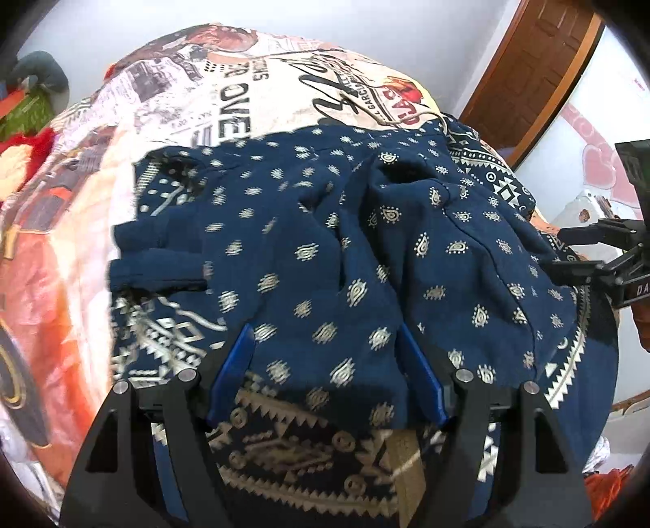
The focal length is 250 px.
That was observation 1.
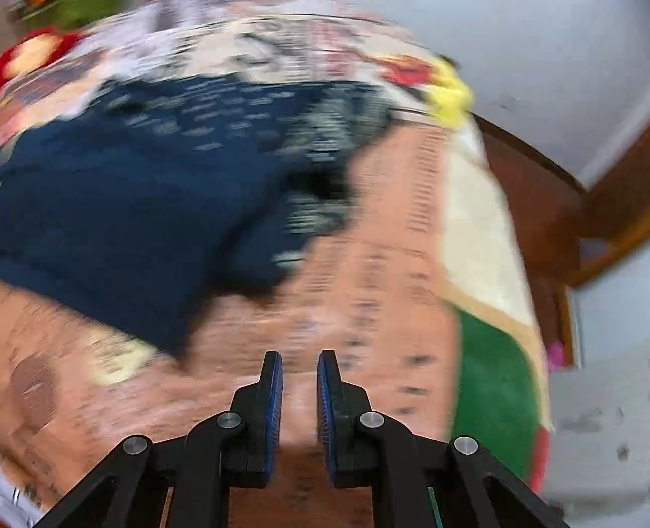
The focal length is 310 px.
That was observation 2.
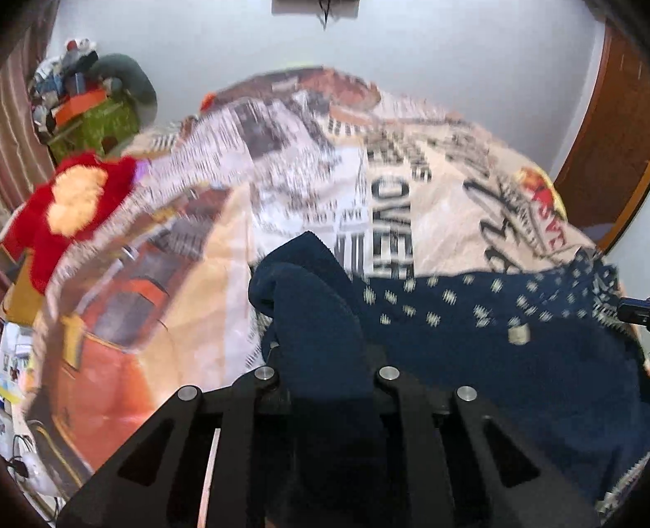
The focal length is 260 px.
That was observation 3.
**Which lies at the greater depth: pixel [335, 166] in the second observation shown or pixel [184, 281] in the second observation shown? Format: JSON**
{"value": "pixel [335, 166] in the second observation shown"}

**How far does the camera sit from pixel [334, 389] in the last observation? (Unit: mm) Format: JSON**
{"value_mm": 73}

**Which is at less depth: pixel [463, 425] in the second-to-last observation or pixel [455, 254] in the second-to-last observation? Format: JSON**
{"value": "pixel [463, 425] in the second-to-last observation"}

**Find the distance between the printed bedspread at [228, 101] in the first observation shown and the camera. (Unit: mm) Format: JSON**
{"value_mm": 263}

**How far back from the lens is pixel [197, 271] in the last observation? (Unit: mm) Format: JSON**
{"value_mm": 218}

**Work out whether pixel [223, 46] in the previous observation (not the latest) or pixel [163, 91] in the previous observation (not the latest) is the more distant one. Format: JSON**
{"value": "pixel [223, 46] in the previous observation (not the latest)"}

